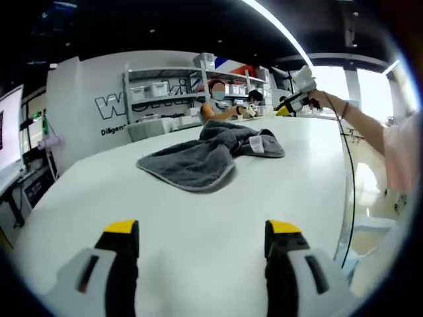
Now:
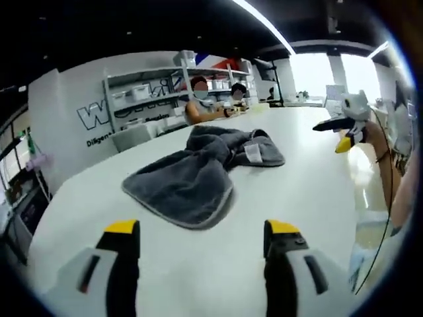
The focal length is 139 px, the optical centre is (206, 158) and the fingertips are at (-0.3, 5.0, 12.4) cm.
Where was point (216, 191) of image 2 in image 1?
[221, 165]
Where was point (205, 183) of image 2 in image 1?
[212, 161]
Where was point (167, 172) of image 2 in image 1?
[180, 155]
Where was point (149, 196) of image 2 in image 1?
[162, 169]
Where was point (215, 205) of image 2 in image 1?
[218, 174]
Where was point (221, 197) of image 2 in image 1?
[224, 169]
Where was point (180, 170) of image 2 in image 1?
[192, 154]
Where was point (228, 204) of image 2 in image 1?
[229, 177]
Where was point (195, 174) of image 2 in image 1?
[205, 156]
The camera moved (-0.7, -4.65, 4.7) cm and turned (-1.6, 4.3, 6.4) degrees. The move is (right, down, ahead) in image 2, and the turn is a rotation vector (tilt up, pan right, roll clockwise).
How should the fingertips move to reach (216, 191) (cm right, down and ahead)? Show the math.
Same point in image 1: (221, 165)
Lens distortion: small
Corrected for the turn = (221, 165) rotated by (1.6, -4.3, -6.4) degrees = (211, 160)
Disparity in y = 160 - 191 = -31 px
Pixels from centre = 160 - 158 = 2 px
Depth = (focal length * move down - pixels from centre * move ahead) / disparity = (139 * (-4.65) - 2 * 4.7) / (-31) = (-646.35 - 9.4) / (-31) = -655.75 / (-31) = 21.2 cm
Right of the camera: about 1.6 cm
Down from the camera: about 5.2 cm
Offset = (right, down, depth) - fingertips = (1.6, 5.2, 21.2) - (-0.3, 5.0, 12.4) = (1.9, 0.2, 8.8) cm
Would closing now pinch that exact spot? no
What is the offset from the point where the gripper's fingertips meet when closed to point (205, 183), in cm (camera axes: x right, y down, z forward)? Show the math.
Same point in image 1: (212, 161)
Lens distortion: small
Corrected for the turn = (212, 161) rotated by (1.6, -4.3, -6.4) degrees = (202, 157)
Disparity in y = 157 - 183 = -26 px
Pixels from centre = 157 - 158 = -1 px
Depth = (focal length * move down - pixels from centre * move ahead) / disparity = (139 * (-4.65) - (-1) * 4.7) / (-26) = (-646.35 - (-4.7)) / (-26) = -641.65 / (-26) = 24.7 cm
Right of the camera: about -0.3 cm
Down from the camera: about 4.6 cm
Offset = (right, down, depth) - fingertips = (-0.3, 4.6, 24.7) - (-0.3, 5.0, 12.4) = (0.0, -0.4, 12.3) cm
Would closing now pinch that exact spot? no
